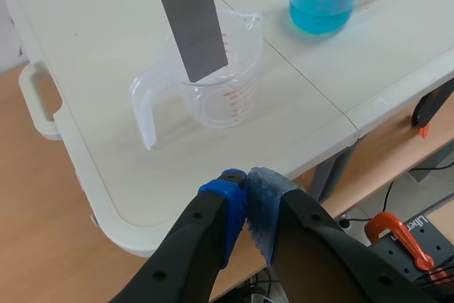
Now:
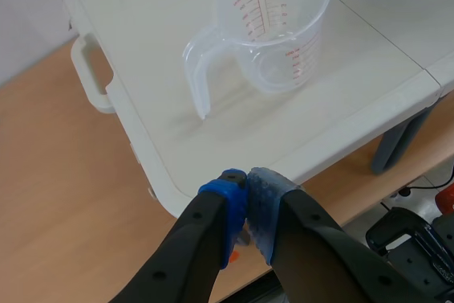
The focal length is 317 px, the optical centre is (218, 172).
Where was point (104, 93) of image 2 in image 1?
[51, 120]
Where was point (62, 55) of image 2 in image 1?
[9, 79]
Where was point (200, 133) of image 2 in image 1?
[146, 162]
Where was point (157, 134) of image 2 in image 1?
[103, 162]
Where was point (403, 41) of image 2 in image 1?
[328, 89]
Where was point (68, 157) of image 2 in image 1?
[8, 184]
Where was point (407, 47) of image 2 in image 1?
[330, 95]
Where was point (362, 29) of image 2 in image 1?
[294, 76]
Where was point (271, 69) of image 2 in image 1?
[212, 106]
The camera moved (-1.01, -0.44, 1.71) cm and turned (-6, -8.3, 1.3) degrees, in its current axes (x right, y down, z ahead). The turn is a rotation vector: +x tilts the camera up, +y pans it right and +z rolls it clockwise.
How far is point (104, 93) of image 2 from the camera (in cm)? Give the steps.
In image 1: (51, 120)
Lens distortion: small
Corrected for the turn = (51, 120) rotated by (6, 8.3, -1.3) degrees = (102, 93)
Disparity in x = 102 - 104 = -2 px, too small to triangulate
Estimated depth ≈ 39.2 cm
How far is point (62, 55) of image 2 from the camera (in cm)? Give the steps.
In image 1: (9, 79)
Lens distortion: small
Corrected for the turn = (9, 79) rotated by (6, 8.3, -1.3) degrees = (62, 55)
Disparity in x = 62 - 62 = 0 px, too small to triangulate
Estimated depth ≈ 74.8 cm
